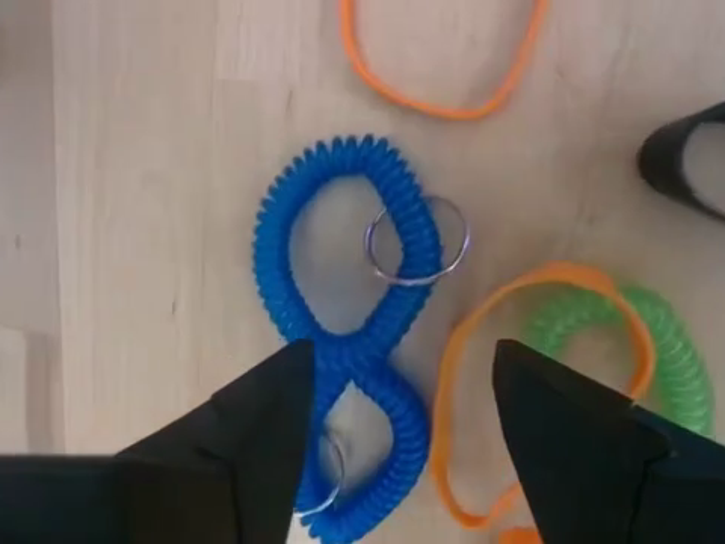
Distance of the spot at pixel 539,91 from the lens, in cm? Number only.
11.1
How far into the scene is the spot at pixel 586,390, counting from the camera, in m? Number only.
0.079
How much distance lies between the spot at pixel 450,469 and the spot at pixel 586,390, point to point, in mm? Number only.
67
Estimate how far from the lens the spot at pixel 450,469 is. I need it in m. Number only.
0.135
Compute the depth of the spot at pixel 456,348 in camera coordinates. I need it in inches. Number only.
5.0
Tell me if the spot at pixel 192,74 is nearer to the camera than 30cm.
Yep
